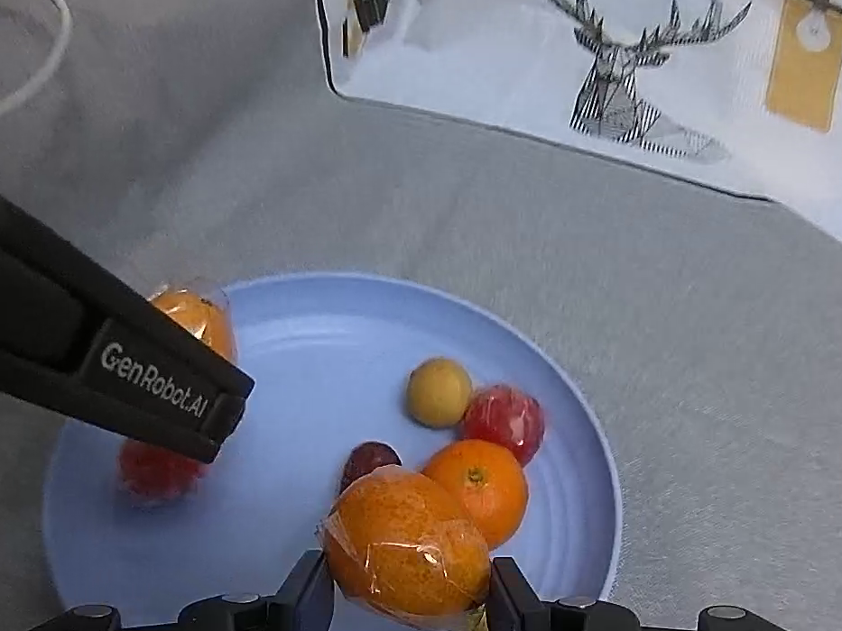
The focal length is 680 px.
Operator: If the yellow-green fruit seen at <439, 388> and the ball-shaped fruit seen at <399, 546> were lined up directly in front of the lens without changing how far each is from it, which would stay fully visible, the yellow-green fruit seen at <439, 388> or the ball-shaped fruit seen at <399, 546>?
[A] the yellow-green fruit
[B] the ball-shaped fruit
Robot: B
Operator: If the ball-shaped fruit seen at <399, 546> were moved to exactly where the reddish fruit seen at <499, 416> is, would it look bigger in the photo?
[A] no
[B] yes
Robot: A
